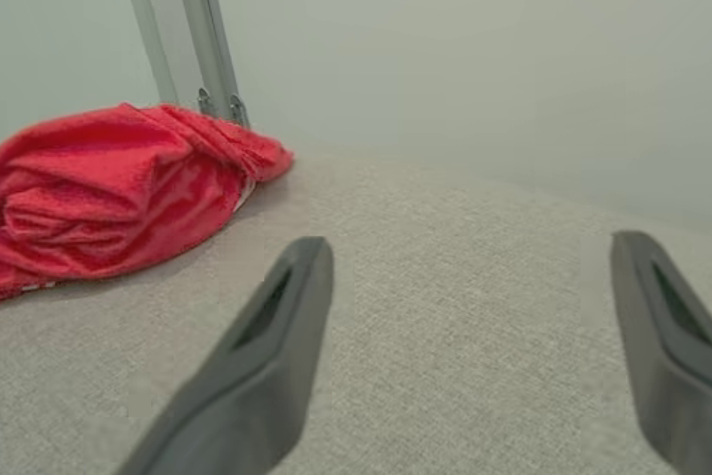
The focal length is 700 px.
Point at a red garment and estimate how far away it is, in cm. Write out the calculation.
Location: (115, 183)
Edges: (59, 117), (103, 277)
Size in pixels = √((103 − 59)² + (277 − 117)²) = 166 px
Real size ≈ 8.9 cm
Distance = focal length × real size / size in pixels = 700 × 8.9 / 166 = 37.5 cm
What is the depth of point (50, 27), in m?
0.966
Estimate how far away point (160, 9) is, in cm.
108.3
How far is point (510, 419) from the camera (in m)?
0.262
